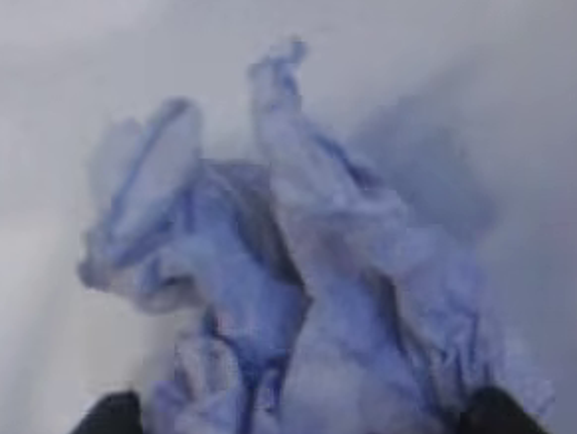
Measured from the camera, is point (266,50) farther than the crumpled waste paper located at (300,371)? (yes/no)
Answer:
Yes
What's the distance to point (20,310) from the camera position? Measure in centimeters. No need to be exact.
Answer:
16cm
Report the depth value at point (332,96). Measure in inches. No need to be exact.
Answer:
6in
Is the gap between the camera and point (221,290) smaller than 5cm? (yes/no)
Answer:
No
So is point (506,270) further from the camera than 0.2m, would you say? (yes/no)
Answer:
No
